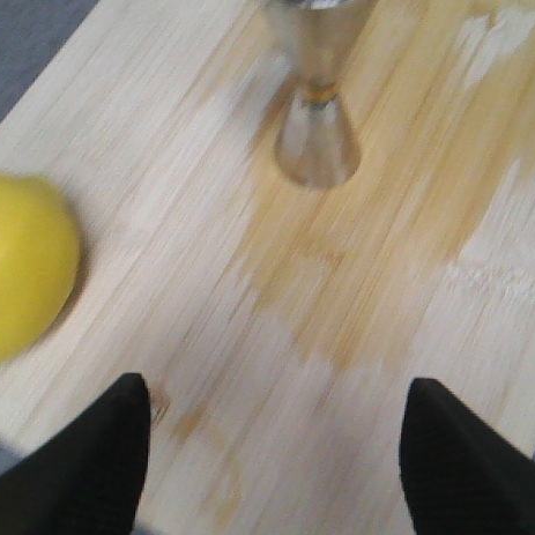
Distance from the fingertips to the jigger: 12.2cm.
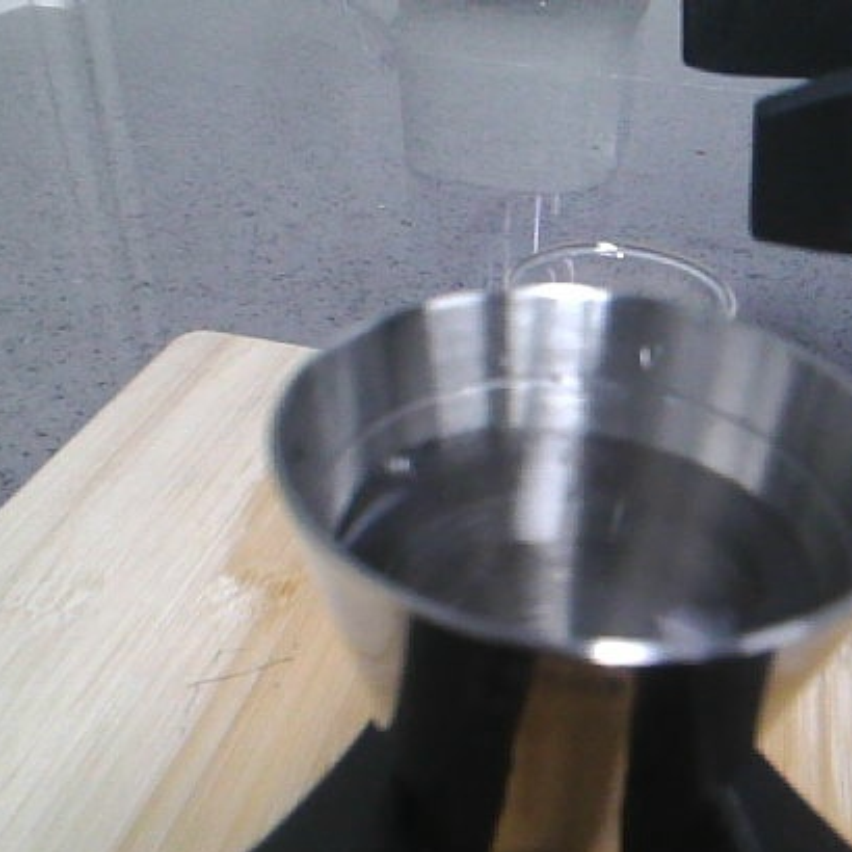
Distance from the fingertips to the jigger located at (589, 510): 3.3cm.
